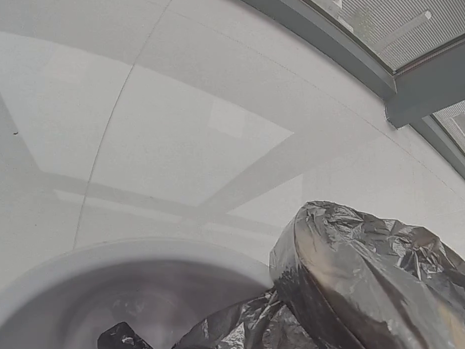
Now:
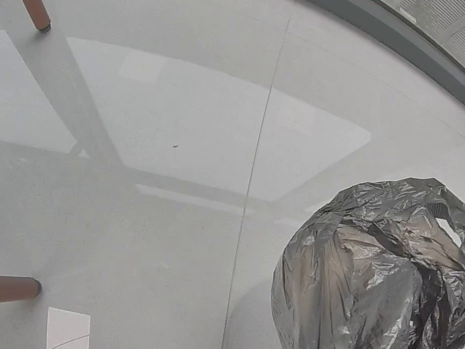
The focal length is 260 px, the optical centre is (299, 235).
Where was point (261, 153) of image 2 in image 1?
[112, 140]
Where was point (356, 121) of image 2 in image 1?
[238, 104]
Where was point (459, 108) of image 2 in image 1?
[374, 100]
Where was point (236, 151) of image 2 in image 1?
[82, 138]
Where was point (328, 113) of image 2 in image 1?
[202, 95]
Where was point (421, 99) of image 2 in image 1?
[325, 86]
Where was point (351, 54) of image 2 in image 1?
[242, 36]
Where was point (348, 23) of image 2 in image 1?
[246, 6]
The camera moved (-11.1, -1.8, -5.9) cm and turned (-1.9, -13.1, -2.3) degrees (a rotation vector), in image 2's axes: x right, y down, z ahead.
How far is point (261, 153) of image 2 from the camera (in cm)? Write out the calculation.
Match in image 1: (112, 140)
Lens distortion: too large to triangulate
Estimated depth: about 38.4 cm
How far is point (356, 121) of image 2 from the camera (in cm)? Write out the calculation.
Match in image 1: (238, 104)
Lens distortion: too large to triangulate
Estimated depth: about 47.4 cm
